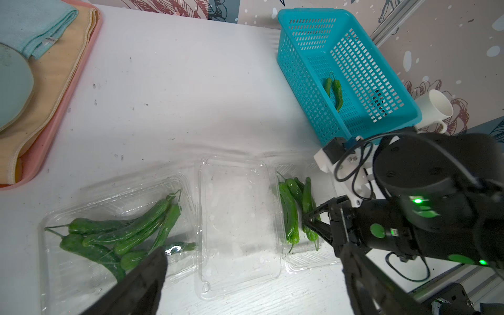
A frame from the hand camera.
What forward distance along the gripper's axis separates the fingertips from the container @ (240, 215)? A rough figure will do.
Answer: 18 cm forward.
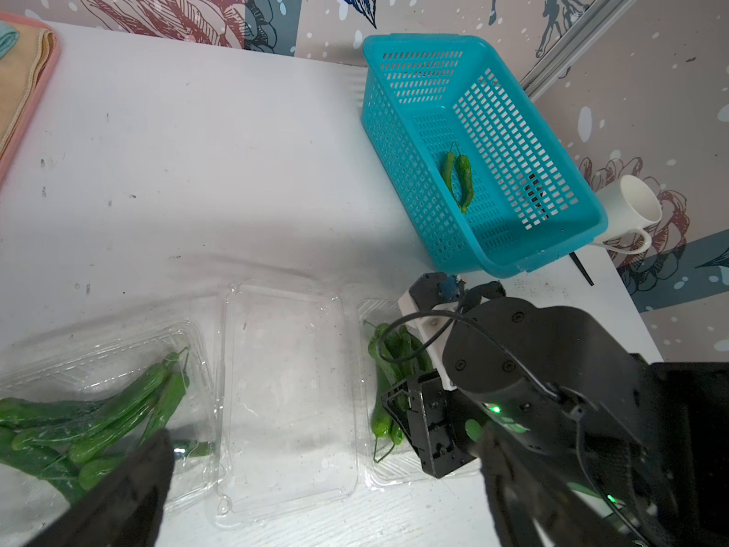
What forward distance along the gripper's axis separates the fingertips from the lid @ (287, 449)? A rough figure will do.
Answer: 14 cm forward.
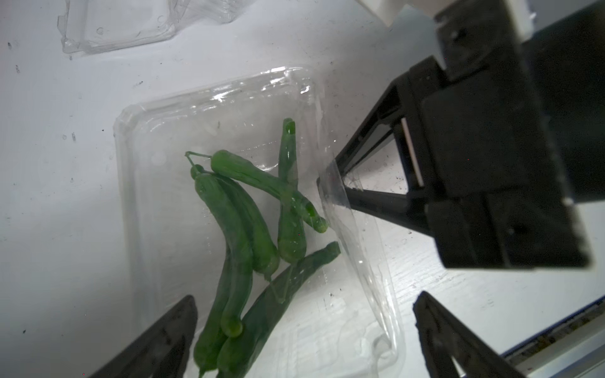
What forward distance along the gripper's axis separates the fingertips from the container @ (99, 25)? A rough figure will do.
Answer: 24 cm forward.
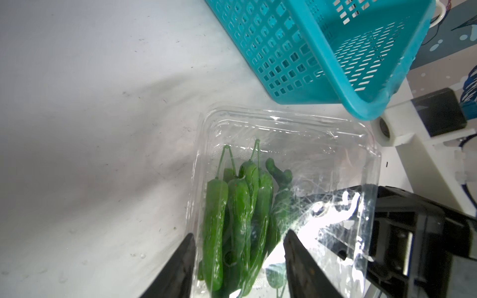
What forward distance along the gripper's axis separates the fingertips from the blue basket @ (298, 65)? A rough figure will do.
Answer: 10 cm forward.
